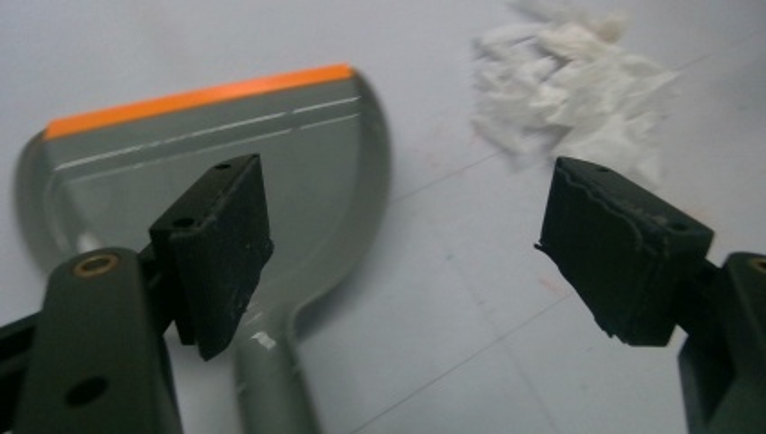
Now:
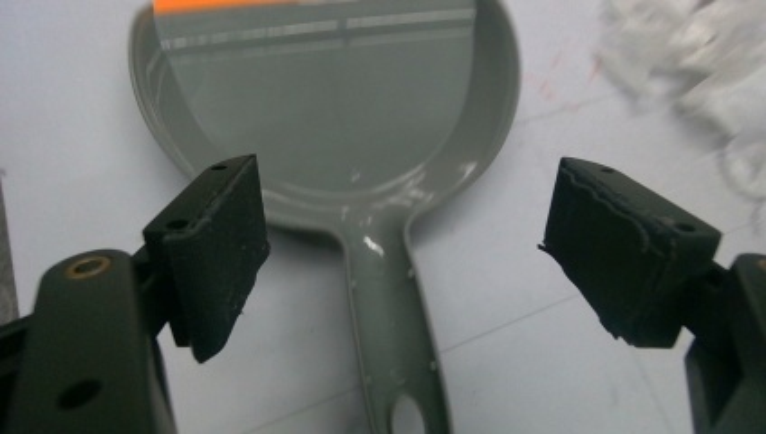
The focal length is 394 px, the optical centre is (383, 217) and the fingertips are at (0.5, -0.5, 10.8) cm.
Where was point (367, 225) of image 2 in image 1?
[254, 322]
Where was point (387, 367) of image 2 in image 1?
out of view
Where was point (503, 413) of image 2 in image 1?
out of view
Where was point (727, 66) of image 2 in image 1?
[580, 122]
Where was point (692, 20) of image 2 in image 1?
[542, 87]
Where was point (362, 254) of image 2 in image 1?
[253, 352]
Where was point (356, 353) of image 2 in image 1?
out of view
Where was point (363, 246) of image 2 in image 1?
[253, 344]
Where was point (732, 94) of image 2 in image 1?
[590, 146]
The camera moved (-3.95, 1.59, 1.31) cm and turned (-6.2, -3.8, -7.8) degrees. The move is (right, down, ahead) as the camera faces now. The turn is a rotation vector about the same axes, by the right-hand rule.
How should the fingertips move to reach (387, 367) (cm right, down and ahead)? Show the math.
Match in image 1: out of view, so can't triangulate
Depth ≈ 17.0 cm
Right of the camera = (x - centre x) × depth / focal length = (387 - 383) × 17.0 / 394 = 0.2 cm
Down from the camera = (y - centre y) × depth / focal length = (367 - 217) × 17.0 / 394 = 6.5 cm
Offset = (right, down, depth) - fingertips = (0.2, 6.5, 17.0) - (0.5, -0.5, 10.8) = (-0.3, 7.0, 6.2) cm
Between the fingers? no
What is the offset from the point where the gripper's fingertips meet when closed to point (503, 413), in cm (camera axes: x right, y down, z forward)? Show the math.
Match in image 1: out of view, so can't triangulate
Depth ≈ 17.0 cm
Right of the camera = (x - centre x) × depth / focal length = (503 - 383) × 17.0 / 394 = 5.2 cm
Down from the camera = (y - centre y) × depth / focal length = (413 - 217) × 17.0 / 394 = 8.5 cm
Offset = (right, down, depth) - fingertips = (5.2, 8.5, 17.0) - (0.5, -0.5, 10.8) = (4.7, 9.0, 6.2) cm
Between the fingers? no
